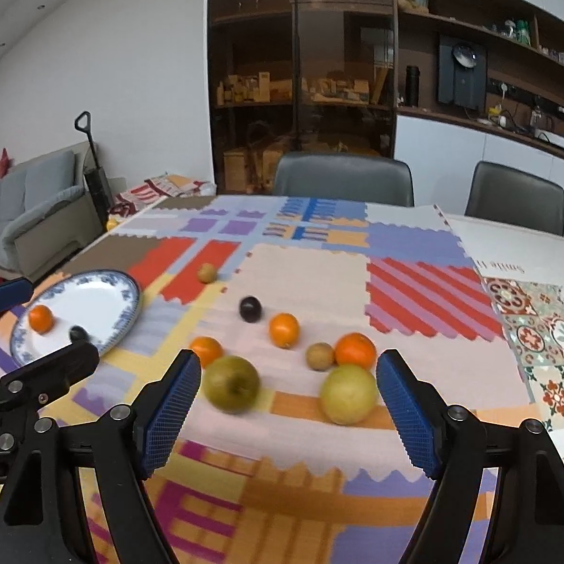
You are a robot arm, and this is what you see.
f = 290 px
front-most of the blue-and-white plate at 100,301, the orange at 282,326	the orange
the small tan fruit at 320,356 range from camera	10 inches
